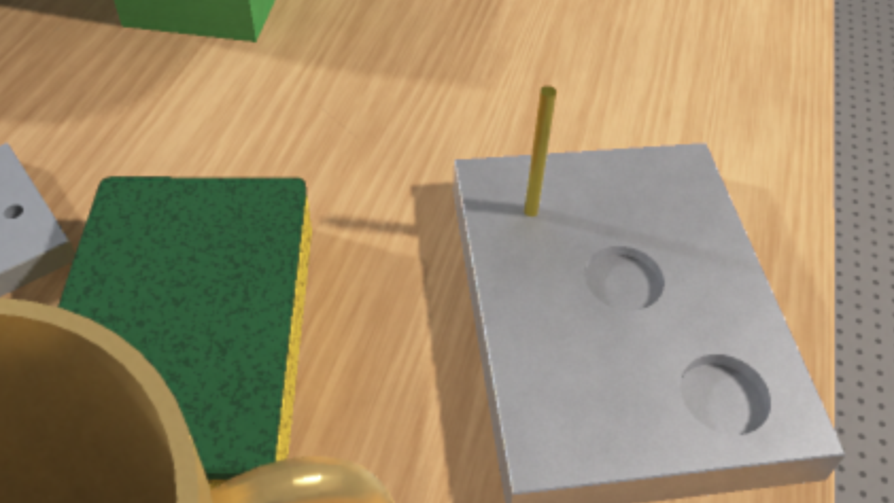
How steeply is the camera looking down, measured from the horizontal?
52°

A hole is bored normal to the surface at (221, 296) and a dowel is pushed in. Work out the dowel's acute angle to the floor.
90°

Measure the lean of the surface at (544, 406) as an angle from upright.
90°

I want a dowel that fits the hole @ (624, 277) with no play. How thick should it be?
28 millimetres

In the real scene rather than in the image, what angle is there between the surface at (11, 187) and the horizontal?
0°

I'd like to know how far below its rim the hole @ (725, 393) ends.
6 millimetres

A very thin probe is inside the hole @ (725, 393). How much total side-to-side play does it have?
28 millimetres

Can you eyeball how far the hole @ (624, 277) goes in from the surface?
5 millimetres

